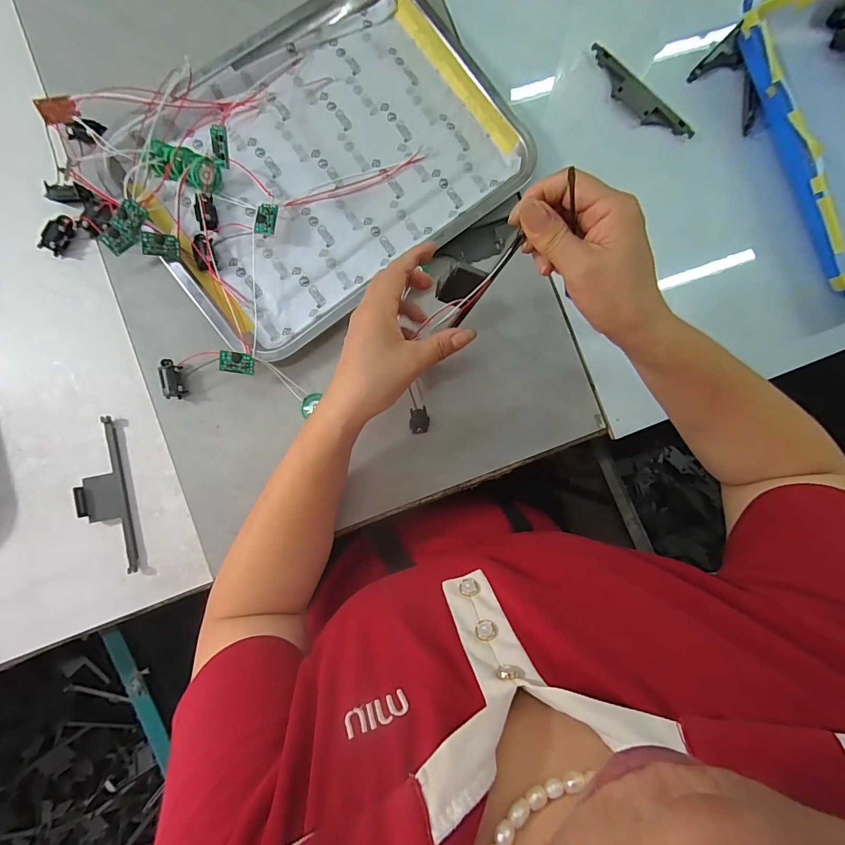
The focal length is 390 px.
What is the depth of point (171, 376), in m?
0.350
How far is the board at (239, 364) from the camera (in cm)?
34.2
